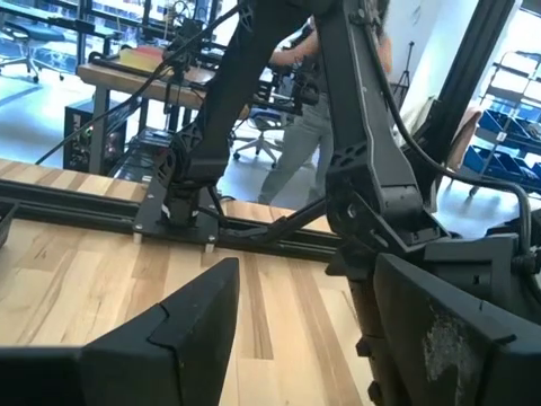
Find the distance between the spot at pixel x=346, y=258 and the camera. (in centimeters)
30.4 centimeters
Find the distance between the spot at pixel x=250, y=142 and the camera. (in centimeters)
357.4 centimeters
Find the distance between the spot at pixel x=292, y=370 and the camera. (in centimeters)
39.6 centimeters
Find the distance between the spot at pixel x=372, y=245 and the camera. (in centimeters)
26.7 centimeters
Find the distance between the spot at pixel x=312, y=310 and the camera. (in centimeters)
49.8 centimeters
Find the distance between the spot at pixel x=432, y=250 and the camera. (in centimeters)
25.5 centimeters
